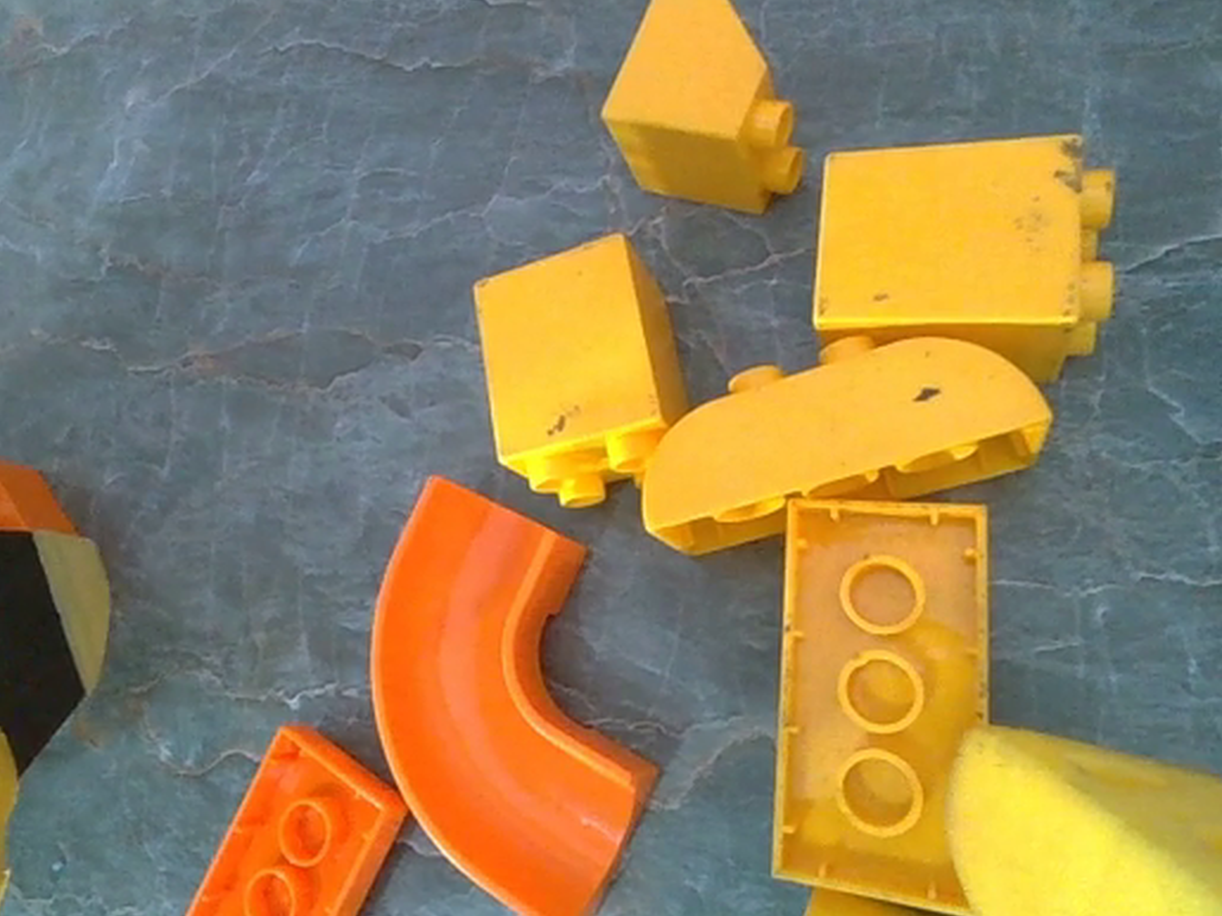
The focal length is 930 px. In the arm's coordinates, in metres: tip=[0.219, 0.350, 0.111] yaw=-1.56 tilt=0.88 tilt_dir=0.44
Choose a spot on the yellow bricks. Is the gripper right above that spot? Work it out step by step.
Yellow bricks: pixel (898, 421)
Spot straight below the gripper: (710, 755)
Offset right in the picture ~ 0.041 m
Offset up in the picture ~ 0.051 m
Picture right, in the arm's axes = (cos(yaw), sin(yaw)) = (cos(-1.56), sin(-1.56)) = (0.011, -1.000)
Picture up, in the arm's axes = (-sin(yaw), cos(yaw)) = (1.000, 0.011)
Move = offset right * picture right + offset up * picture up = 0.041 * (0.011, -1.000) + 0.051 * (1.000, 0.011) = (0.051, -0.040) m
Target = tip + move = (0.219, 0.350) + (0.051, -0.040) = (0.270, 0.310) m
Distance to move = sqrt(0.051**2 + (-0.040)**2) = 0.065 m
Lined up (within 0.02 m)? 0.065 >= 0.02, so no
